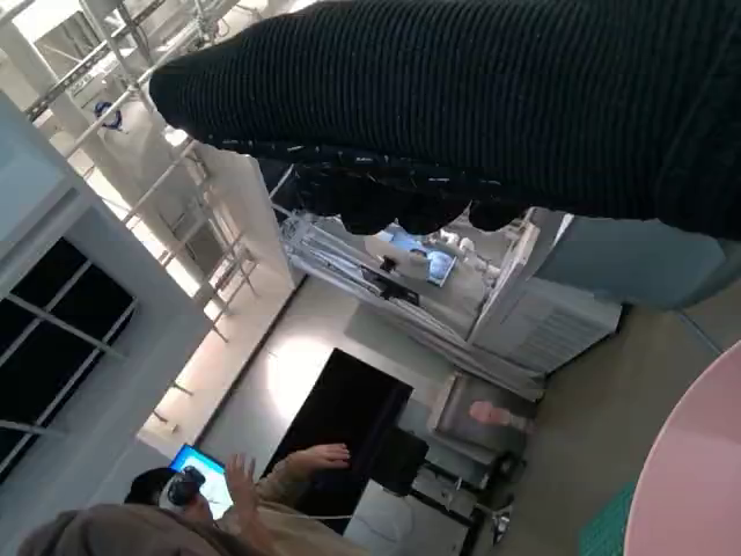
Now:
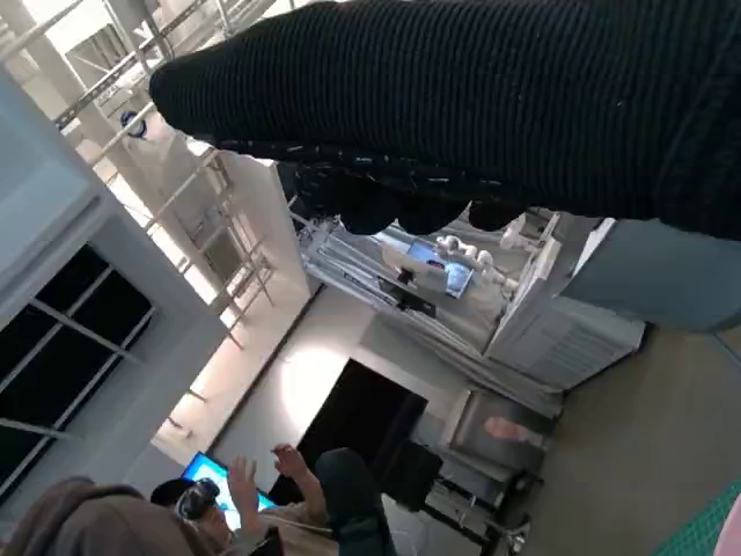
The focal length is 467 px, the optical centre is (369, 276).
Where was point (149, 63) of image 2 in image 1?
[123, 52]
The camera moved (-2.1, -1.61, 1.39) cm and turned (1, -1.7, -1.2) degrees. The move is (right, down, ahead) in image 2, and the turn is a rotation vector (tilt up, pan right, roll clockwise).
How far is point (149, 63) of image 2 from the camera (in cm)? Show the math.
Same point in image 1: (123, 52)
Lens distortion: small
With the camera's turn undone = (123, 52) rotated by (-1, 1.7, 1.2) degrees = (147, 60)
Shift in y = 60 - 63 = -3 px, too small to triangulate
Estimated depth ≈ 230.1 cm
